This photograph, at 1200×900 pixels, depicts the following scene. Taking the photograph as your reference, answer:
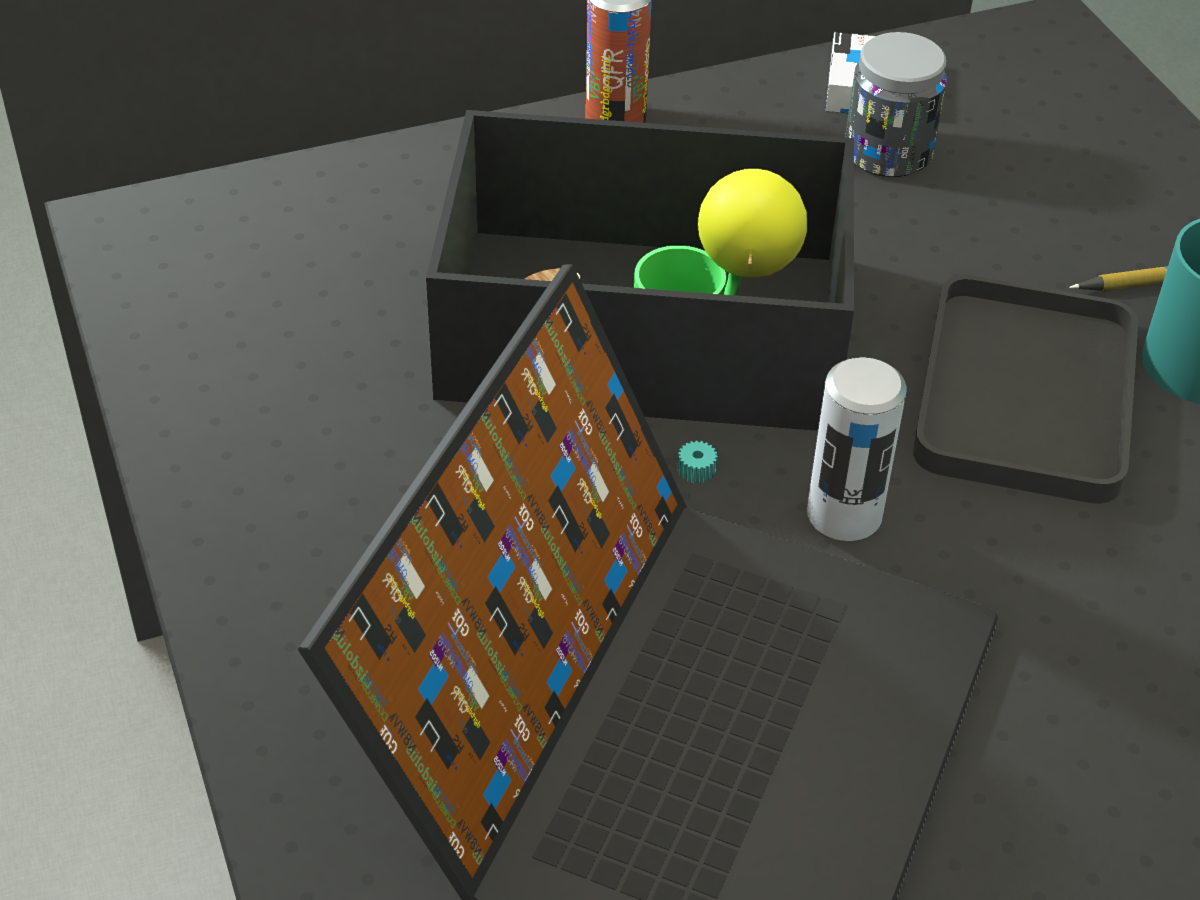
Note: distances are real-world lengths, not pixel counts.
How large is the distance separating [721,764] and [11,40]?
943 millimetres

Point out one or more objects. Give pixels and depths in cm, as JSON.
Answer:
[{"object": "gear", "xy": [697, 461], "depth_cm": 135.9}, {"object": "tray", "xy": [1029, 389], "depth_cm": 143.6}]

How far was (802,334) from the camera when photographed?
1.338m

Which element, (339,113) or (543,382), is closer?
(543,382)

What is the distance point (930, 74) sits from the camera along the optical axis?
1550 millimetres

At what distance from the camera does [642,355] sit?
1.367 meters

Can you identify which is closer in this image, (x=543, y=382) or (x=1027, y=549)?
(x=543, y=382)

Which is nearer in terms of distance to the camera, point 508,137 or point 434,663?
point 434,663

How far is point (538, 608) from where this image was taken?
1177mm

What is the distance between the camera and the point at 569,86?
1.919m

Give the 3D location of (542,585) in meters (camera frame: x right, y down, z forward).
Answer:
(-0.036, 0.084, 1.181)

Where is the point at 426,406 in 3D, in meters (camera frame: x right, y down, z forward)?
(-0.129, -0.032, 1.414)

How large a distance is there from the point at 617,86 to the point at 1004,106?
357mm

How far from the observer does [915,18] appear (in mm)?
2023

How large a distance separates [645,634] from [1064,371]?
42.2 cm

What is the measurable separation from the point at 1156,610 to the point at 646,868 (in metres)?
0.411

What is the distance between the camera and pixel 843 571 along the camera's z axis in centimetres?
129.4

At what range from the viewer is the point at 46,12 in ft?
5.433
